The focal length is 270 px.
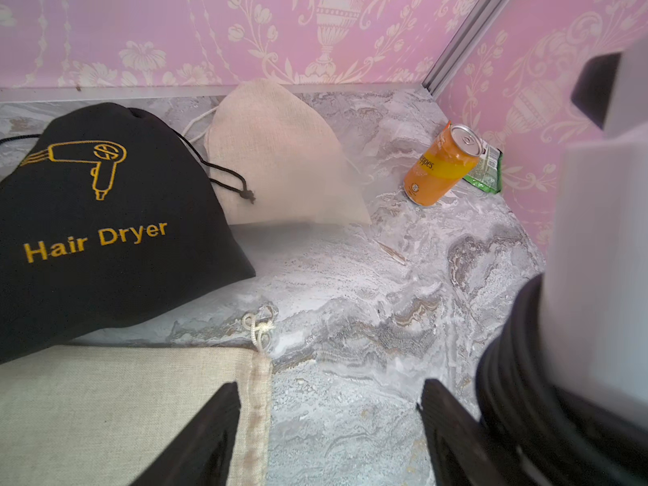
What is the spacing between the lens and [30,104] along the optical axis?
31.5cm

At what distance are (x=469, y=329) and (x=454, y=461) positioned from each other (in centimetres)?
35.0

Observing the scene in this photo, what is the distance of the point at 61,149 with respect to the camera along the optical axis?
0.776 feet

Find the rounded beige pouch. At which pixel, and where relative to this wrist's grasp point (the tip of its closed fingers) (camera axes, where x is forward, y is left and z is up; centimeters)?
(279,160), offset (21.7, 5.3, 13.8)

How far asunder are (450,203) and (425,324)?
22.6 cm

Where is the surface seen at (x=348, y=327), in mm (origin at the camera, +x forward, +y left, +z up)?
(326, -29, -93)

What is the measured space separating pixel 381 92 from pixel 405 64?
0.319 feet

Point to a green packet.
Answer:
(487, 168)

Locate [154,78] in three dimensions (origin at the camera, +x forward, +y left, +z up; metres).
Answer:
(0.390, 0.239, 0.217)

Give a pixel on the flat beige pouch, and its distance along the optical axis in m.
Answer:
[94,412], 0.228 m

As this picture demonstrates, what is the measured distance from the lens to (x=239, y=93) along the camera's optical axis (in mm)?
356

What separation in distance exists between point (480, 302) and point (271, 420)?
332 mm

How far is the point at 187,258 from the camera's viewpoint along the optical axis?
0.246 meters

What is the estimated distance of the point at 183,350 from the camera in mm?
259

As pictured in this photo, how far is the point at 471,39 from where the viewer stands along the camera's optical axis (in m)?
0.563

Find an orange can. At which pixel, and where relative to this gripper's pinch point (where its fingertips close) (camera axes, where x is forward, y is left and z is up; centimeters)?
(441, 166), offset (28.1, -16.3, 15.0)

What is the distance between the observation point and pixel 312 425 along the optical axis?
10.73 inches

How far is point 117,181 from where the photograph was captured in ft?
0.800

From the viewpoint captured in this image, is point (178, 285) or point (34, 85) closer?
point (178, 285)

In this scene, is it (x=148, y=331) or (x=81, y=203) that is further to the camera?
(x=148, y=331)
